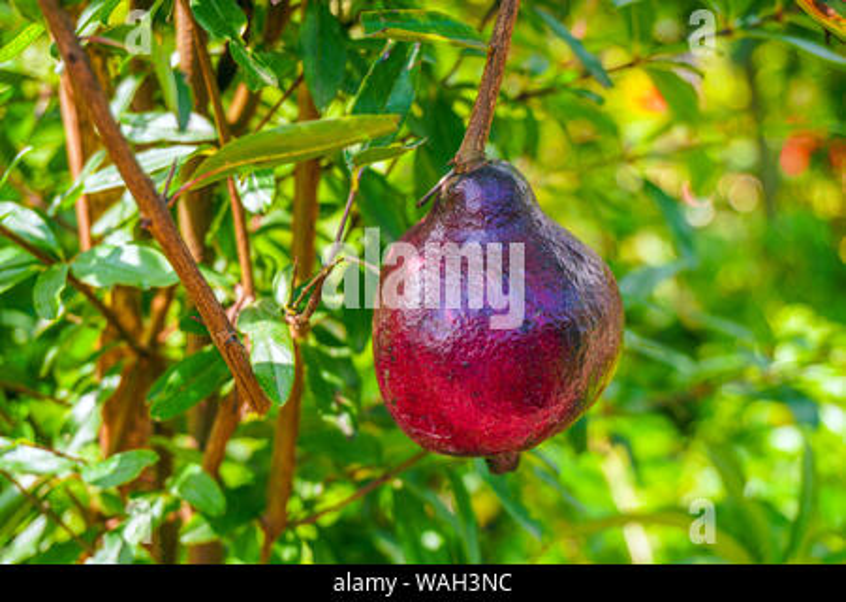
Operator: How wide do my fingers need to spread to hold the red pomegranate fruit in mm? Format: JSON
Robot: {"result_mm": 68}
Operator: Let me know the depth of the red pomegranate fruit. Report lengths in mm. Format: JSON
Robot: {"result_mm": 335}
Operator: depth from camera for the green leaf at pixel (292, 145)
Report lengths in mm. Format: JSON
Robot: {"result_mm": 321}
